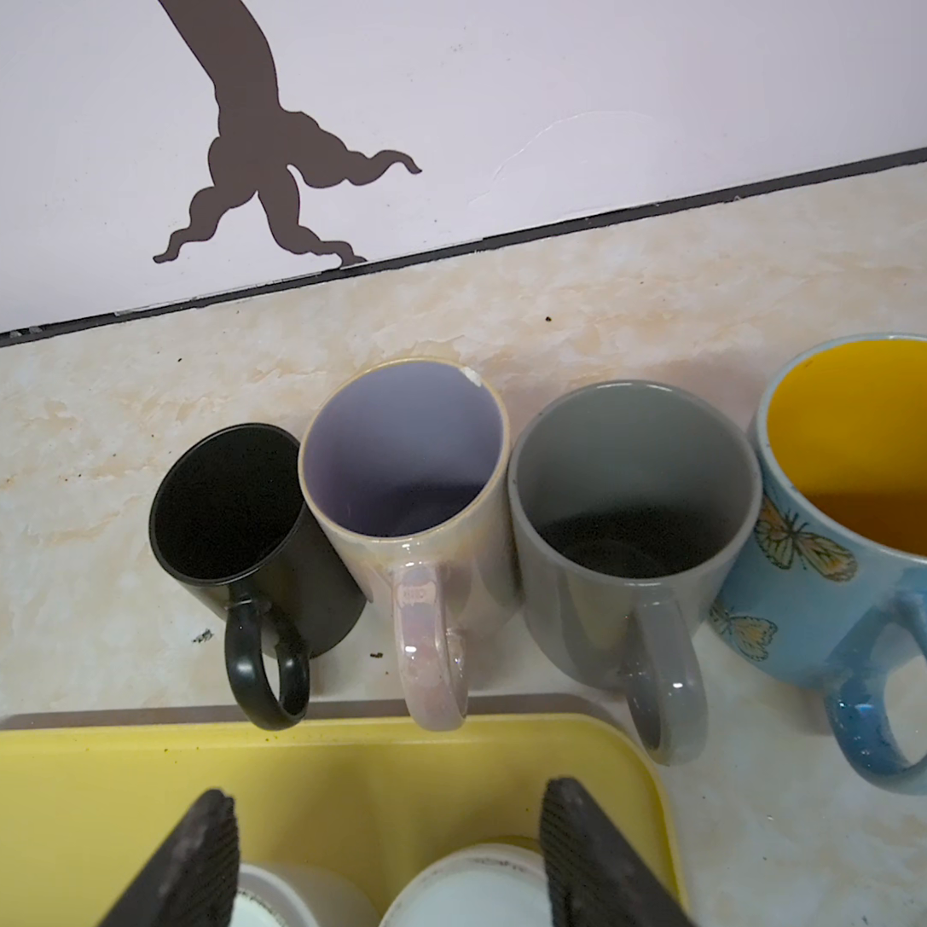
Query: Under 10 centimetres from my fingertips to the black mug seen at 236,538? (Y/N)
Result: N
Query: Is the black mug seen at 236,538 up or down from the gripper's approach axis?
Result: down
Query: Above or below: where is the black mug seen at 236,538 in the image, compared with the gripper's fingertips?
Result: above
